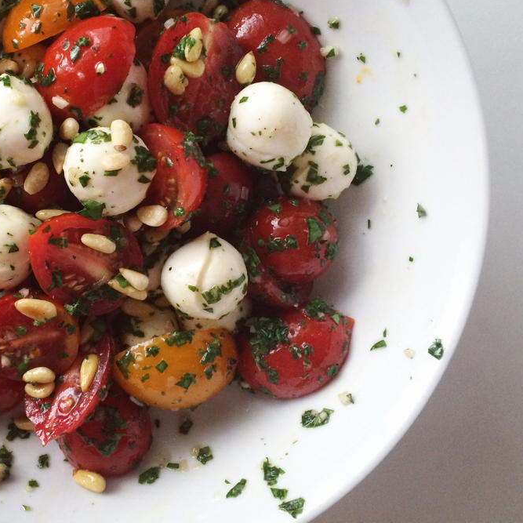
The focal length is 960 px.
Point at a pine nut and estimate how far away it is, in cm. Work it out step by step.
Pixel: (36, 309)
Opposite edges: (13, 303), (56, 314)
Size in pixels = sqrt((56 - 13)**2 + (314 - 303)**2) = 44 px
Physical size ~ 1.1 cm
Distance = focal length * physical size / size in pixels = 960 * 1.1 / 44 = 24.0 cm
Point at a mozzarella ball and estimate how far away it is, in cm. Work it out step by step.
Pixel: (8, 124)
Opposite edges: (6, 167), (9, 74)
Size in pixels = sqrt((9 - 6)**2 + (167 - 74)**2) = 93 px
Physical size ~ 2.3 cm
Distance = focal length * physical size / size in pixels = 960 * 2.3 / 93 = 23.7 cm
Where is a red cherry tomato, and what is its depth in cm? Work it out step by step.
Pixel: (201, 89)
Opposite edges: (194, 132), (201, 14)
Size in pixels = sqrt((201 - 194)**2 + (132 - 14)**2) = 118 px
Physical size ~ 3.1 cm
Distance = focal length * physical size / size in pixels = 960 * 3.1 / 118 = 25.2 cm
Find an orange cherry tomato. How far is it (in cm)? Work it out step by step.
Pixel: (177, 368)
Opposite edges: (116, 380), (237, 355)
Size in pixels = sqrt((237 - 116)**2 + (380 - 355)**2) = 124 px
Physical size ~ 3.2 cm
Distance = focal length * physical size / size in pixels = 960 * 3.2 / 124 = 24.8 cm
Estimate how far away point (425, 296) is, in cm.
24.9
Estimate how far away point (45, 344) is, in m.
0.249
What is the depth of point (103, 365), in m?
0.251
